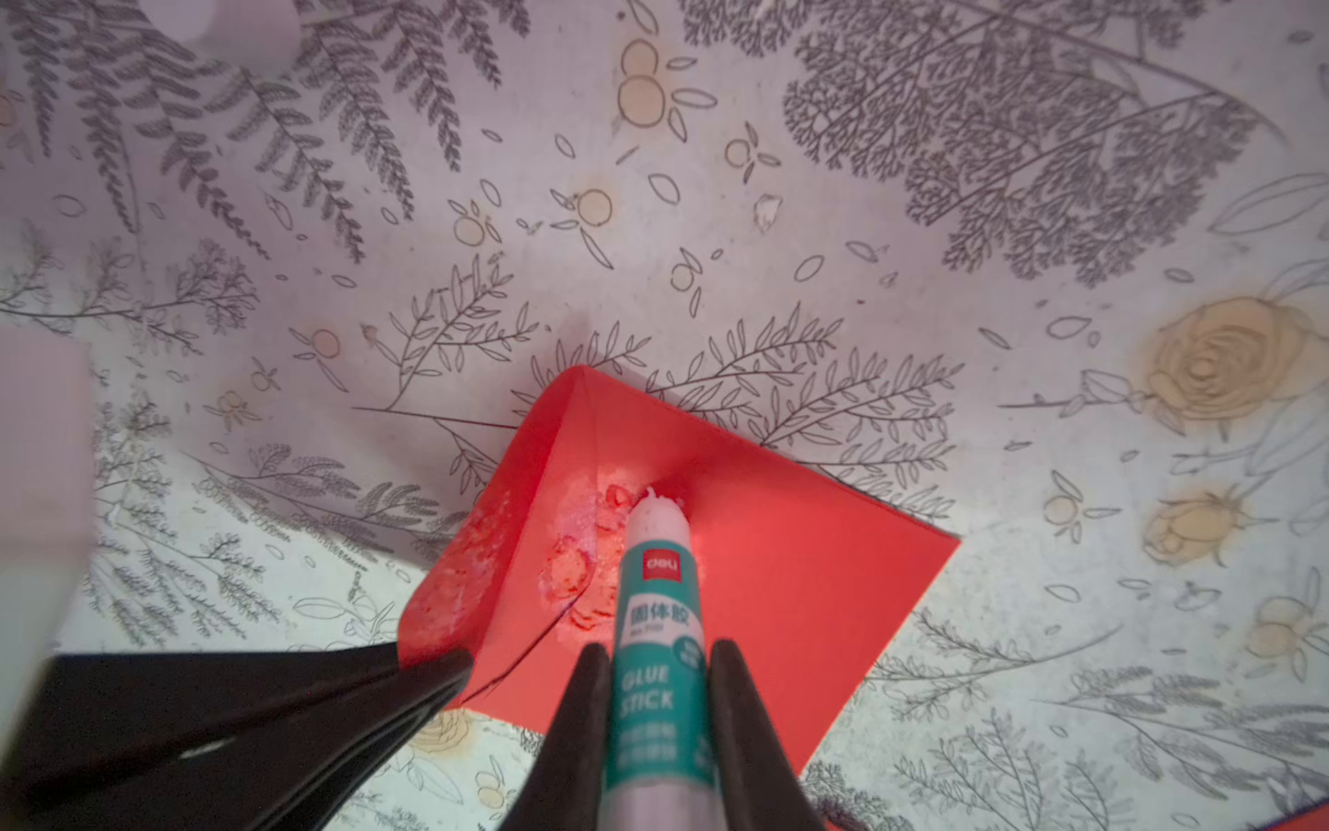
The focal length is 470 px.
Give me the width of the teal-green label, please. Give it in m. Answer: 0.016
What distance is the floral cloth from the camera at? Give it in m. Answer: 0.105
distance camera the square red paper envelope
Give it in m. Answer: 0.130
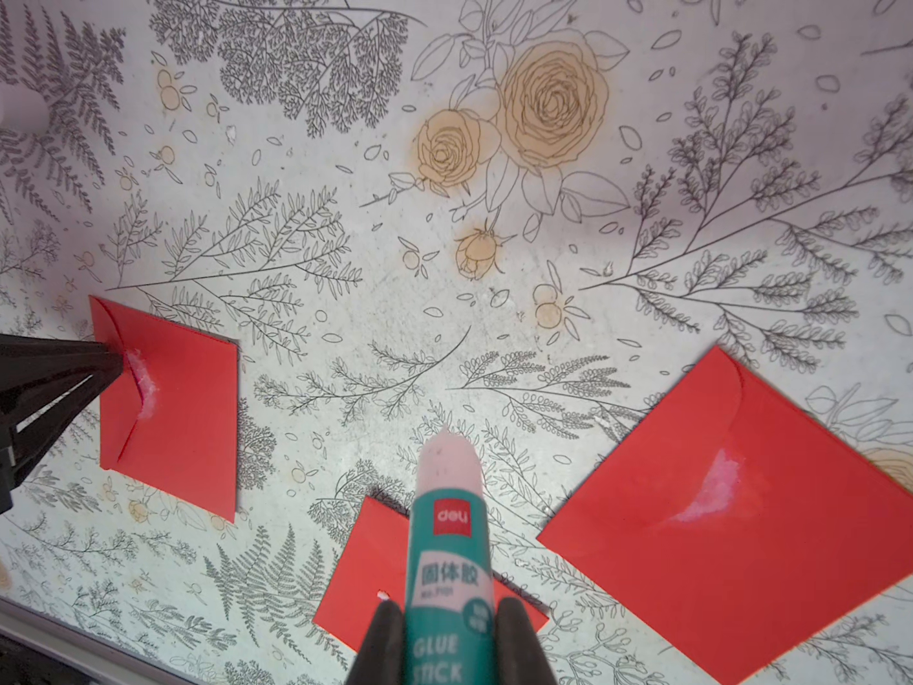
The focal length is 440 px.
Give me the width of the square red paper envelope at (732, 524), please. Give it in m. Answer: 0.110
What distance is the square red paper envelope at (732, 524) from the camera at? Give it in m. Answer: 0.182
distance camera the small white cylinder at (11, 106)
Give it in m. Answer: 0.222
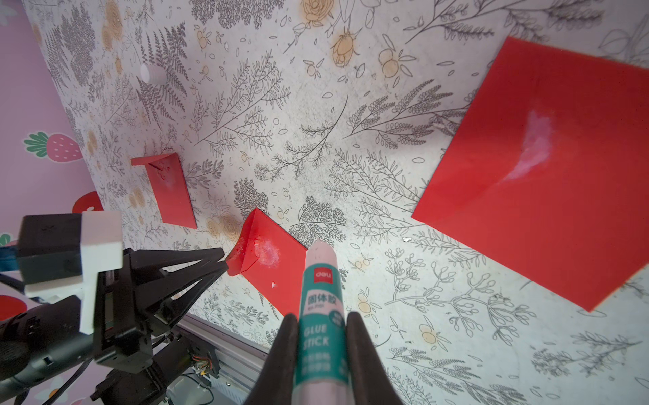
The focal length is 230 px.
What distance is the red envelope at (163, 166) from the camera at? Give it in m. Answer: 0.355
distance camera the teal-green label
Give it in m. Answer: 0.074
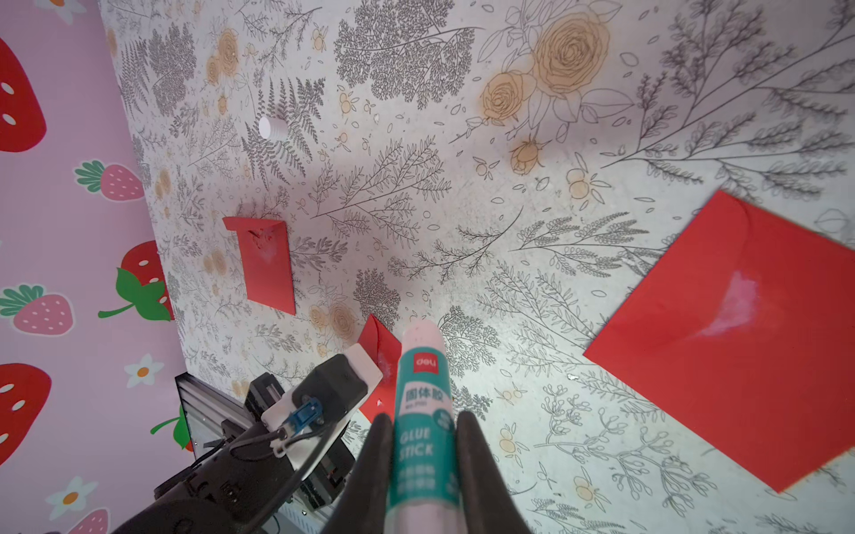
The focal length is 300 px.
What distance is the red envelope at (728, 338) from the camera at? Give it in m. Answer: 0.159
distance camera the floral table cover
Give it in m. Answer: 0.203
